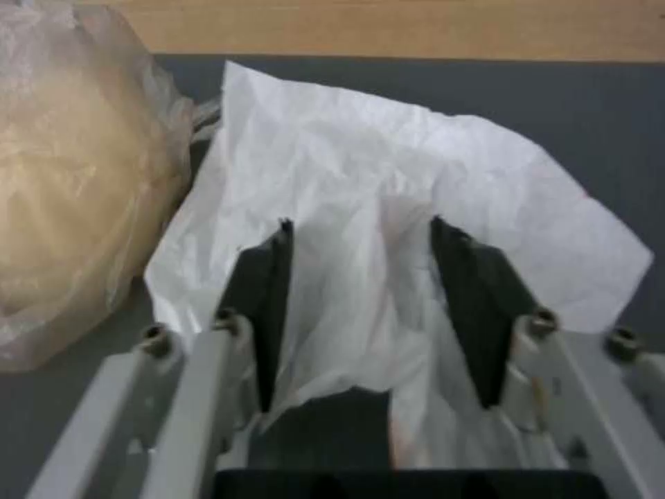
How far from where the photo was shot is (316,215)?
0.150 meters

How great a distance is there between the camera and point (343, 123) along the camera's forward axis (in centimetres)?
16.3

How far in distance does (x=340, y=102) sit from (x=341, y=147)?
0.019 meters

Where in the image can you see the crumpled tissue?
[388,208]

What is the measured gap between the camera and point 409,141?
15.9 cm

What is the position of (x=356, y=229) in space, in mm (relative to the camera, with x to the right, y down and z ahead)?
(9, -6, 140)

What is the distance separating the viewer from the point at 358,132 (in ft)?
0.535

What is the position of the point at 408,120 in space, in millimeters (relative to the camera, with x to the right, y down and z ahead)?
(35, -46, 161)

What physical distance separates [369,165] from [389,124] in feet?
0.068

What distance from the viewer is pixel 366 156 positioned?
0.520 feet

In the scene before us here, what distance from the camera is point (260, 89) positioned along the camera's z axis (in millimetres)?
164

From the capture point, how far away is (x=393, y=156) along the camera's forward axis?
157mm

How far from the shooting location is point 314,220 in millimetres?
149
